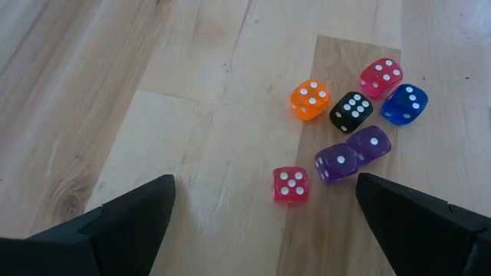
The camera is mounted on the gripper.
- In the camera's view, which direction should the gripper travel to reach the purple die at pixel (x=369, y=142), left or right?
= right
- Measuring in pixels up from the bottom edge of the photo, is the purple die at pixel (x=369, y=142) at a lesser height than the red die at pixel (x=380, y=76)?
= yes
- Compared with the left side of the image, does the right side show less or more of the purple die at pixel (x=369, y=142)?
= more
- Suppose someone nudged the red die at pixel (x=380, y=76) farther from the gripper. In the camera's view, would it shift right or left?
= right
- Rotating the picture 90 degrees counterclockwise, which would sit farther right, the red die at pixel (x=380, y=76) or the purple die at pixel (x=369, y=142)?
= the purple die
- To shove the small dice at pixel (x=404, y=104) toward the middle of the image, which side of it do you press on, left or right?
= right
